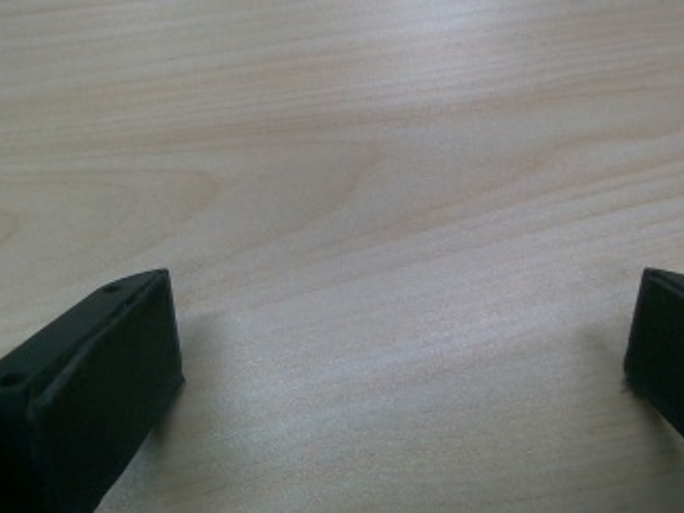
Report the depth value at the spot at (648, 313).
Roughly 3.0 inches from the viewpoint.
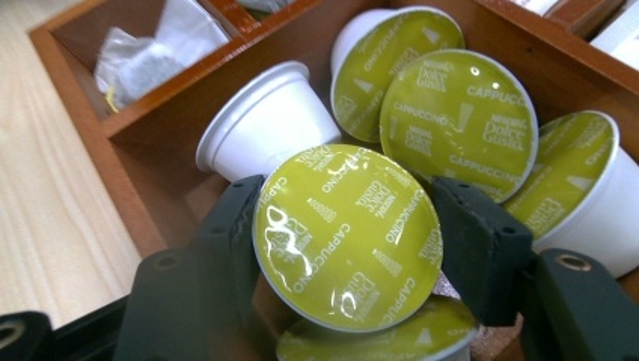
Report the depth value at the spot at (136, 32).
Roughly 5.6 inches from the viewpoint.
